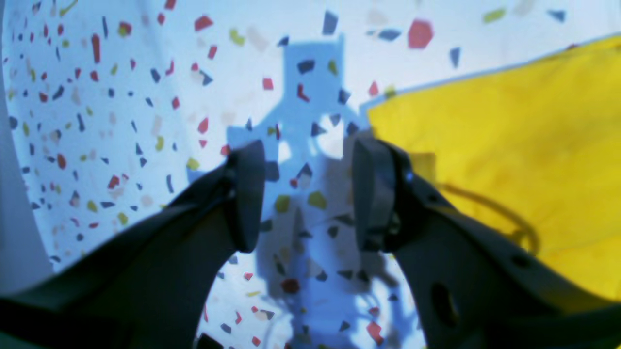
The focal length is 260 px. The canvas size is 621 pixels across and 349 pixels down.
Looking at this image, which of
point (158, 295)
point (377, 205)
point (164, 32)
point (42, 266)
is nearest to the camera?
point (158, 295)

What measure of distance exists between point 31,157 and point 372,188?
35.9 cm

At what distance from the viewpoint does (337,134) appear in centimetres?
15.5

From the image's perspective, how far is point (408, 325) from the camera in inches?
6.37

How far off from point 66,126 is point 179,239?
261 mm

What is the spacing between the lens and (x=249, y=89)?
169 millimetres

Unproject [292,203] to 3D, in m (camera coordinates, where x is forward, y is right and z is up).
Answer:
(0.174, -0.015, -0.017)

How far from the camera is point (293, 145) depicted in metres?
0.166

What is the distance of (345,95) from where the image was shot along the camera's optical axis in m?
0.149

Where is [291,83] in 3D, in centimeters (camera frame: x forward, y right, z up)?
(15.9, -1.4, 5.7)

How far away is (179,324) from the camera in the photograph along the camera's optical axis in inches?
2.82

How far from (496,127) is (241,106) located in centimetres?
14.6

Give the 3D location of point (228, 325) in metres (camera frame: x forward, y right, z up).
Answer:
(0.214, -0.071, -0.121)

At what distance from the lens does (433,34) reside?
12.9cm

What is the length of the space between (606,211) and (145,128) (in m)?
0.285

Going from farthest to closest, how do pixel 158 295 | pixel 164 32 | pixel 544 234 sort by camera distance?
pixel 164 32
pixel 544 234
pixel 158 295

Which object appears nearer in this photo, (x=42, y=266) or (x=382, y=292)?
(x=382, y=292)

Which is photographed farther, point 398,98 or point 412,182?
point 398,98

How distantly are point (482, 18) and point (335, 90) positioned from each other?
77mm

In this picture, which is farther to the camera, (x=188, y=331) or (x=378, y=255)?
(x=378, y=255)

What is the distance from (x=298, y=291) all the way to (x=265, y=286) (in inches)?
1.02

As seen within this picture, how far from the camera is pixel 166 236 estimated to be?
0.215 ft

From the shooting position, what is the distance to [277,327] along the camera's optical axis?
0.648 feet
